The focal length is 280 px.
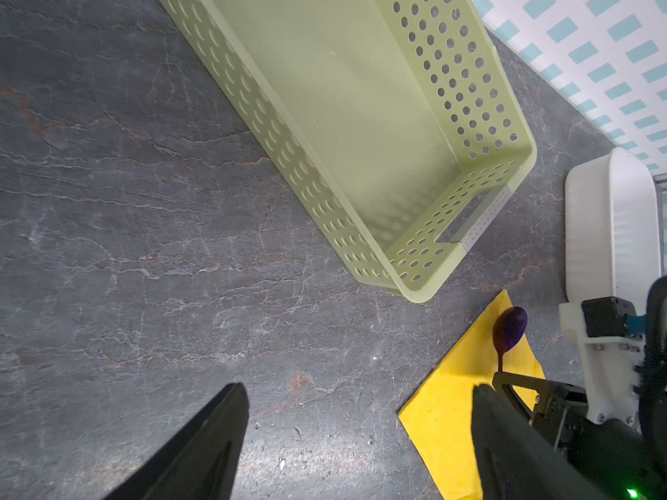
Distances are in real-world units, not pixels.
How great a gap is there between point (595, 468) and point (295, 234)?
0.280 meters

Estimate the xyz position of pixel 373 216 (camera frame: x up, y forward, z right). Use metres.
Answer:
(0.031, 0.271, 0.041)

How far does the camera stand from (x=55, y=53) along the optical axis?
0.192 meters

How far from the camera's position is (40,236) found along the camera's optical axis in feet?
0.606

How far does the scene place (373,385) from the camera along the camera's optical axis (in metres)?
0.264

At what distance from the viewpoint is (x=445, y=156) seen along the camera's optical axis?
1.024 feet

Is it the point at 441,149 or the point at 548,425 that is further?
the point at 441,149

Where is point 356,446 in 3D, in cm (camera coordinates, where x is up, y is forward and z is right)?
(-16.4, 25.4, 2.2)

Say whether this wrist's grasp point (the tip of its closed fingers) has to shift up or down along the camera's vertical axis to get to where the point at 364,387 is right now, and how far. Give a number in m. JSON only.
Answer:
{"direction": "down", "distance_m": 0.071}

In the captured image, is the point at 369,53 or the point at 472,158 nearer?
the point at 369,53

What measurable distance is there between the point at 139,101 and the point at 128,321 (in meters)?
0.142

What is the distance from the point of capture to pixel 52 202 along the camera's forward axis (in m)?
0.188

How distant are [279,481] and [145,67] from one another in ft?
1.006

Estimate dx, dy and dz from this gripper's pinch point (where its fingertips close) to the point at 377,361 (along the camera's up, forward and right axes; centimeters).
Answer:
(-5.1, 17.2, 3.5)

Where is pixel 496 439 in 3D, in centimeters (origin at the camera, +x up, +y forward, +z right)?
(-4.9, 7.4, 4.5)

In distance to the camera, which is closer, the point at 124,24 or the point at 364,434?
the point at 124,24

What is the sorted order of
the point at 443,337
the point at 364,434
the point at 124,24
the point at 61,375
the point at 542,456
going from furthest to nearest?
the point at 443,337, the point at 364,434, the point at 124,24, the point at 61,375, the point at 542,456

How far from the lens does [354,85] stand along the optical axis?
270mm

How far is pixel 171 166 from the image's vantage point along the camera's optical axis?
21.2 cm

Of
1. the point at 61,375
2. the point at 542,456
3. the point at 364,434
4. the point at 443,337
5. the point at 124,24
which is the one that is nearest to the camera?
the point at 542,456

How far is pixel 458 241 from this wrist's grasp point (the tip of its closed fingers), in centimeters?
15.3

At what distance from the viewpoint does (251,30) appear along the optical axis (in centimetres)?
23.5

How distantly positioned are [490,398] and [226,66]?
224 mm

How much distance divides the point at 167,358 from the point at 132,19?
22.5cm

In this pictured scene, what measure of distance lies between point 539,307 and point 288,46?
1.414 feet

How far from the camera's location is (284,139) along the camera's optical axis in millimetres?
189

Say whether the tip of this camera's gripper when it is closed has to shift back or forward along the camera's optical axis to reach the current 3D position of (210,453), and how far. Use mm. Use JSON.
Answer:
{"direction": "back", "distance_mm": 17}
